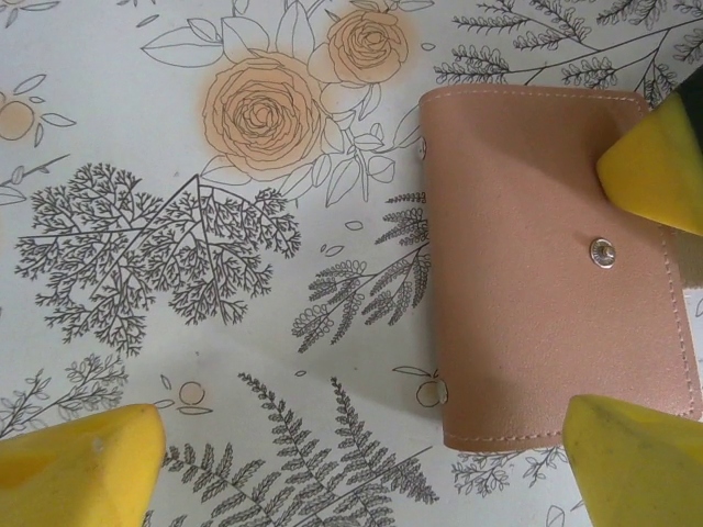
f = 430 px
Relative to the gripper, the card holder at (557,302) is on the right.
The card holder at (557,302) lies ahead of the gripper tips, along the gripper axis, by 4 cm.
